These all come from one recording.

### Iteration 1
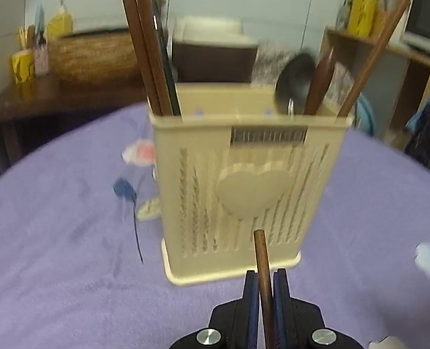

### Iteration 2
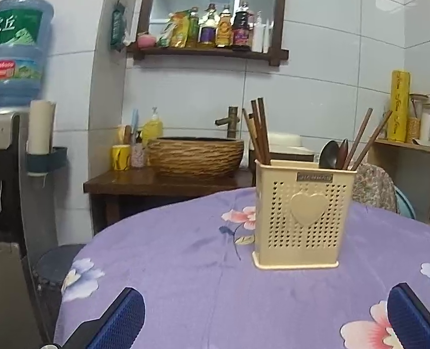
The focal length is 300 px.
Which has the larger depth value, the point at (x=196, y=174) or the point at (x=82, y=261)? point at (x=196, y=174)
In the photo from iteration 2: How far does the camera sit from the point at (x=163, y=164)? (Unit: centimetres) 107.9
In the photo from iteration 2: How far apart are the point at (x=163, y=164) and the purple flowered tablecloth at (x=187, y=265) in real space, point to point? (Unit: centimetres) 68.6
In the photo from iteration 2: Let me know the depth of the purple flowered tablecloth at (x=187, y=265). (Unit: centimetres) 42.9
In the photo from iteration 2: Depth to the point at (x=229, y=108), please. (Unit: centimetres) 135.6
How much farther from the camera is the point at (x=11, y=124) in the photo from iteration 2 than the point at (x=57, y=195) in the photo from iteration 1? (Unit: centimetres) 41.7
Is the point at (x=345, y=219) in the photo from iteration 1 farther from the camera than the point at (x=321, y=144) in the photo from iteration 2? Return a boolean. False
